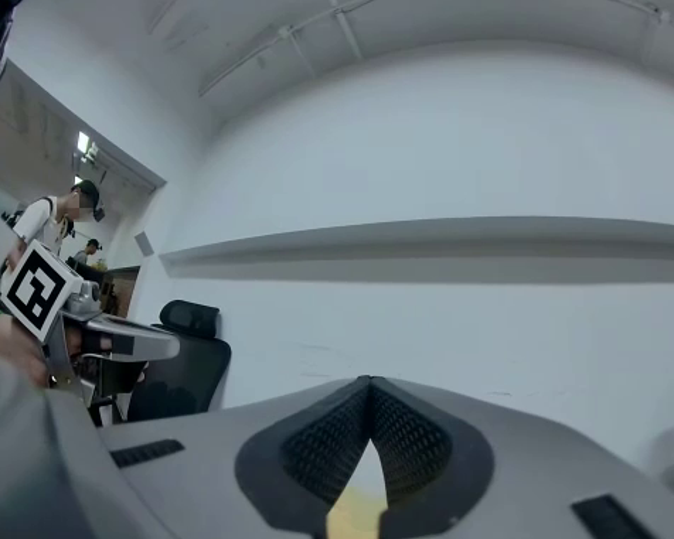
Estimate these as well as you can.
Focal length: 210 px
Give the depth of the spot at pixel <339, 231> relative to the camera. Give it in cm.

It's 74.0 centimetres away.

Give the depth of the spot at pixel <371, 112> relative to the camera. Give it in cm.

That's 91.3 centimetres.

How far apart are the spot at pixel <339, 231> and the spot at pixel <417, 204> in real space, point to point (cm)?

Just about 27.8 centimetres.

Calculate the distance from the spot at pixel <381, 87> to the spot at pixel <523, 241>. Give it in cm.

approx 111.1 centimetres

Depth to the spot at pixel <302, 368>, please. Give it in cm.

Looks like 77.4 centimetres.

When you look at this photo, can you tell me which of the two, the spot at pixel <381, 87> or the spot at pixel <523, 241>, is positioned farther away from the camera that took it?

The spot at pixel <381, 87>, I'd say.

